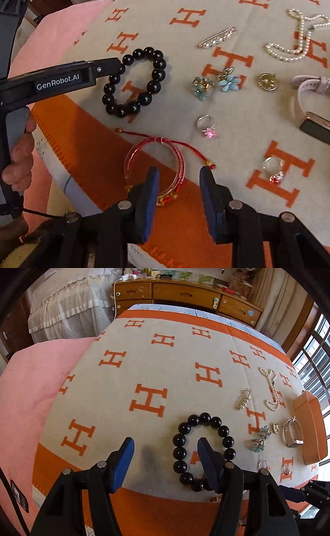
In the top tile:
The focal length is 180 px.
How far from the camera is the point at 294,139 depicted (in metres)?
0.12

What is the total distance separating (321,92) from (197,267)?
0.20 meters

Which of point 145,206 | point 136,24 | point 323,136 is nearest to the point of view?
point 145,206

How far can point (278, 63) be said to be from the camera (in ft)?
0.48

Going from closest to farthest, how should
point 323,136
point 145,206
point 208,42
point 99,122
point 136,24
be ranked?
point 145,206, point 323,136, point 208,42, point 99,122, point 136,24

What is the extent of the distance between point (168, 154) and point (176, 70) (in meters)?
0.09

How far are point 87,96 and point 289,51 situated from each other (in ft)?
0.88

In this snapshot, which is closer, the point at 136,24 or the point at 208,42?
the point at 208,42

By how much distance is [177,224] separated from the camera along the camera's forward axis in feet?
0.46

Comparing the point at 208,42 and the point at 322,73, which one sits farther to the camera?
the point at 208,42

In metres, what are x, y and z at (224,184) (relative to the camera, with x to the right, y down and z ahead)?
(0.048, 0.042, 0.136)

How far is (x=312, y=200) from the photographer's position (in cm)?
10.1

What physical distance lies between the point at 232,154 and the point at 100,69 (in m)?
0.15

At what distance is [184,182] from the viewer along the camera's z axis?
0.15 meters

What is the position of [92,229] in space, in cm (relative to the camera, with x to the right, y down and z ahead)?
(-3.3, 4.2, 6.6)

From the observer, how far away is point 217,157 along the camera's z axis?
14.5 centimetres

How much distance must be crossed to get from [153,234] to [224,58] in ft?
0.63

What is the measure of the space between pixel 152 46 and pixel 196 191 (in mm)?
189

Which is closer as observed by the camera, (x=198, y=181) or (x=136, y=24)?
(x=198, y=181)

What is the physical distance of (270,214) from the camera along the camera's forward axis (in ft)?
0.37

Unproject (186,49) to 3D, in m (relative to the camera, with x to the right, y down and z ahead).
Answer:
(0.024, -0.101, 0.195)

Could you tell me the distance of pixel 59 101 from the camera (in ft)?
0.86

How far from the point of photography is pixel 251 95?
0.15 m
